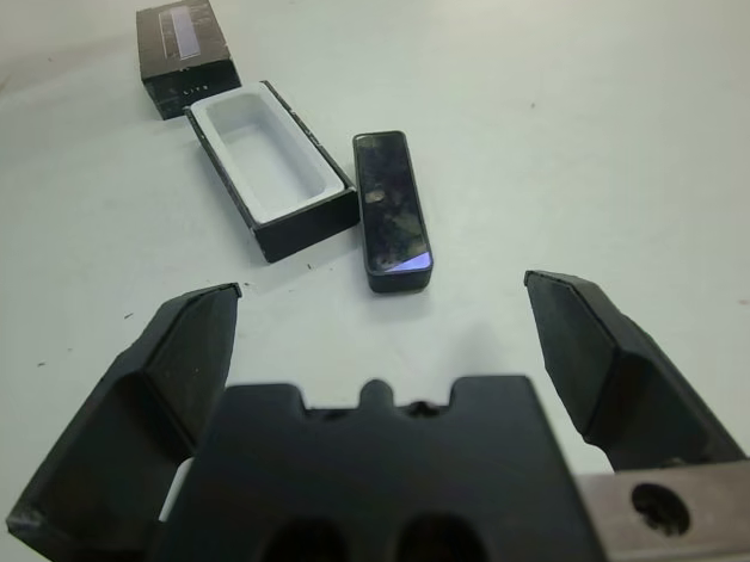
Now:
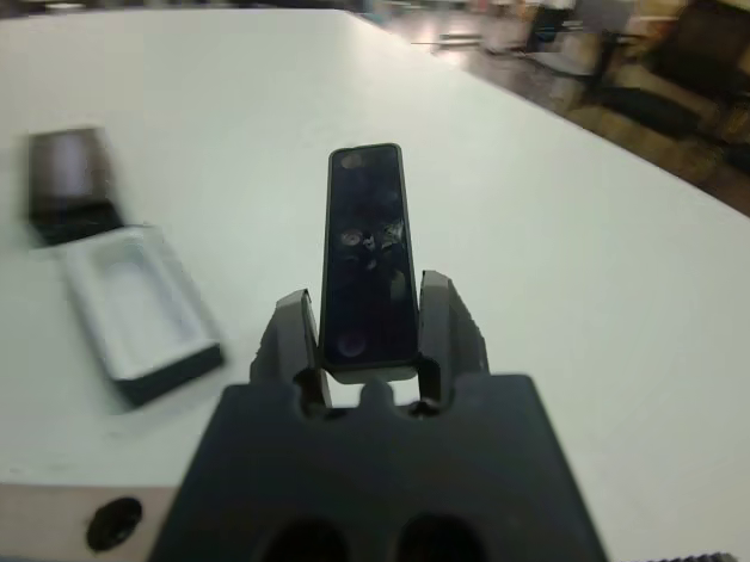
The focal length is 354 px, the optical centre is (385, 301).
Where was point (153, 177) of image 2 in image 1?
[256, 48]
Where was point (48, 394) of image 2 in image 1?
[186, 248]
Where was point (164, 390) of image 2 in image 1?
[297, 245]
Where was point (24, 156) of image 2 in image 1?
[133, 28]
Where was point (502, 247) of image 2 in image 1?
[676, 101]
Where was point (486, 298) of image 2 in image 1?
[662, 158]
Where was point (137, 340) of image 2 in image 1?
[265, 199]
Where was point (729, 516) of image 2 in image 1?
out of view
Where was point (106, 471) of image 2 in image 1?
[250, 319]
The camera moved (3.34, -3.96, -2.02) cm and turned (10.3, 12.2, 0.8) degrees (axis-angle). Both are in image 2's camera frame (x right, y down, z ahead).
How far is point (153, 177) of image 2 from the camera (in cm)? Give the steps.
Match in image 1: (256, 48)
Lens distortion: small
Corrected for the turn = (256, 48) rotated by (-10.3, -12.2, -0.8) degrees = (179, 117)
Parallax in y = 117 - 177 = -60 px
Pixels from centre = 117 - 301 = -184 px
Depth = (focal length * move down - pixels from centre * move ahead) / parallax = (354 * (-3.96) - (-184) * (-2.02)) / (-60) = (-1401.84 - 371.68) / (-60) = -1773.52 / (-60) = 29.6 cm
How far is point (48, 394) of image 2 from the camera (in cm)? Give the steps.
Match in image 1: (186, 248)
Lens distortion: small
Corrected for the turn = (186, 248) rotated by (-10.3, -12.2, -0.8) degrees = (74, 313)
Parallax in y = 313 - 394 = -81 px
Pixels from centre = 313 - 301 = 12 px
Depth = (focal length * move down - pixels from centre * move ahead) / parallax = (354 * (-3.96) - 12 * (-2.02)) / (-81) = (-1401.84 - (-24.24)) / (-81) = -1377.6 / (-81) = 17.0 cm
